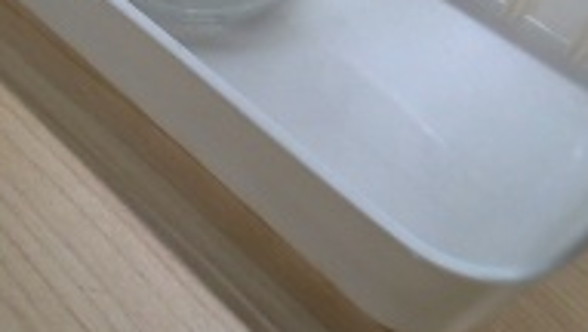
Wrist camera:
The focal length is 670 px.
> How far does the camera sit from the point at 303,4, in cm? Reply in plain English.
Approximately 23.5 centimeters.
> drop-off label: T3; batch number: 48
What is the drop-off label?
It's T3.
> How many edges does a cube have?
A cube has twelve edges.
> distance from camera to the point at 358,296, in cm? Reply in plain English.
It's about 15.9 centimeters away.
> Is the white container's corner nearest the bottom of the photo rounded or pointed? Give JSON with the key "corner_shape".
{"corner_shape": "rounded"}
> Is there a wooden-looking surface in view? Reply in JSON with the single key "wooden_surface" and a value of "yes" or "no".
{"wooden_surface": "yes"}
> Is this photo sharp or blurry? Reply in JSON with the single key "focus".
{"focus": "blurry"}
